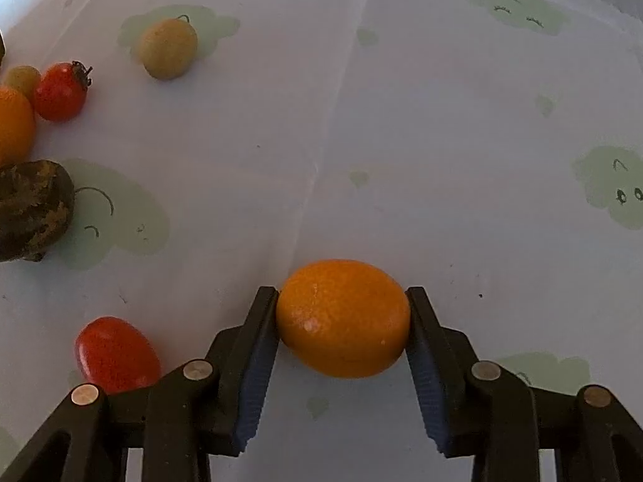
Prompt: Which is farther away in this picture, the red tomato at (116, 358) or the pale small fruit at (168, 46)?
Response: That would be the pale small fruit.

Prompt: Is the orange at (343, 315) more than 8 cm in width? Answer yes or no.
Response: No.

Prompt: How far off is the red tomato at (116, 358) from the pale small fruit at (168, 46)? In centimetres, please.
Response: Looks like 12.3 cm.

